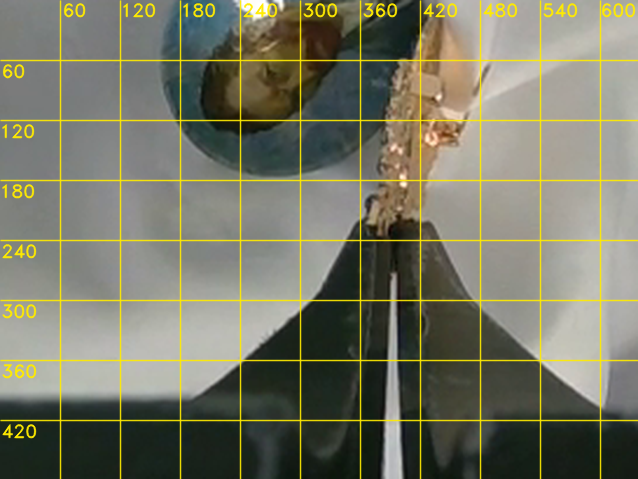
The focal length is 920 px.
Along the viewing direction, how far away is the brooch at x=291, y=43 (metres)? 0.147 meters
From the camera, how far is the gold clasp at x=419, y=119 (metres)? 0.151 meters
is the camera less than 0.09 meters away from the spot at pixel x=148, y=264 no
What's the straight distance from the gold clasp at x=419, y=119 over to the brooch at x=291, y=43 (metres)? 0.025 meters
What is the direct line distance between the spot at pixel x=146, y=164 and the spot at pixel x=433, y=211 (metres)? 0.053 meters
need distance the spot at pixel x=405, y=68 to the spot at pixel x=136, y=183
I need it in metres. 0.050 meters
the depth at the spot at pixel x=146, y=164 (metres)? 0.157 meters
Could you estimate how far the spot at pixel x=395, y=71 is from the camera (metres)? 0.154 meters
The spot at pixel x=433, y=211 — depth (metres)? 0.172 meters
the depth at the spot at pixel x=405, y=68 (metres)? 0.151 meters
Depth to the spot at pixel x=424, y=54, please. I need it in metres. 0.149 meters
